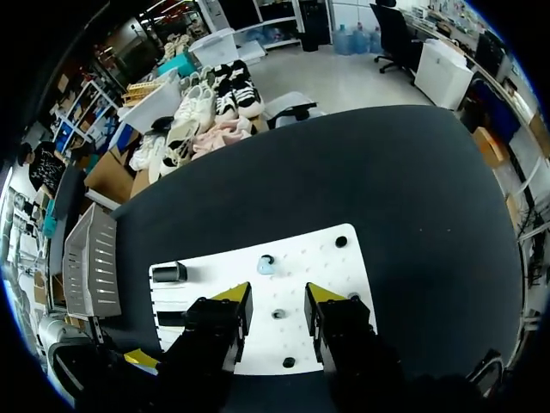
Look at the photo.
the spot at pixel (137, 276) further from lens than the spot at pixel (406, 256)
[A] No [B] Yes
[B] Yes
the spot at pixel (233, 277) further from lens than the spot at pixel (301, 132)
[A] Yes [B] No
[B] No
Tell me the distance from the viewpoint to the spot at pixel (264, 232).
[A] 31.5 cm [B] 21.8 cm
[B] 21.8 cm
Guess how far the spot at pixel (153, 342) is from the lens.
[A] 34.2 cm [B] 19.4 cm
[B] 19.4 cm
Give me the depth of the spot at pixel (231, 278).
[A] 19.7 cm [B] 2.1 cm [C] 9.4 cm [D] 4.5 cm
[A] 19.7 cm
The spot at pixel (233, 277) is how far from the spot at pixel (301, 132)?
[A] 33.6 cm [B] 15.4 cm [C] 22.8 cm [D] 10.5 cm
[C] 22.8 cm
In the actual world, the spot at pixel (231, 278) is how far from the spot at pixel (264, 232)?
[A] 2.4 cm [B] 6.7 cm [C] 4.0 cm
[B] 6.7 cm
